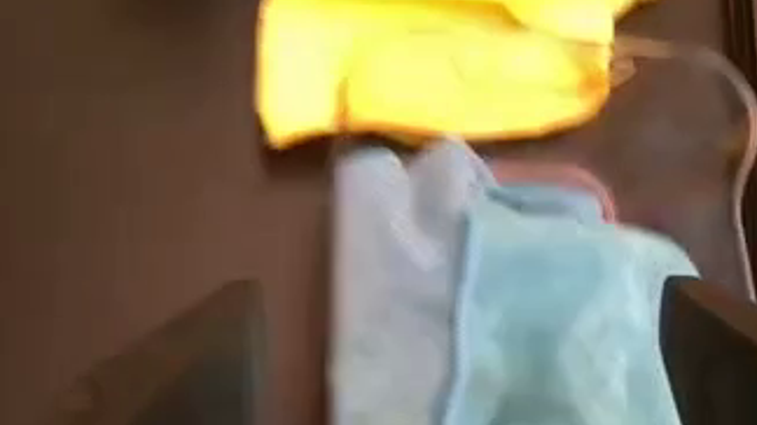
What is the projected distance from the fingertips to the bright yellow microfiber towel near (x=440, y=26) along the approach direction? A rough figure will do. Approx. 30 cm.
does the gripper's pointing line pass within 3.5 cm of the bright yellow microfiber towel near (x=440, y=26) Yes.
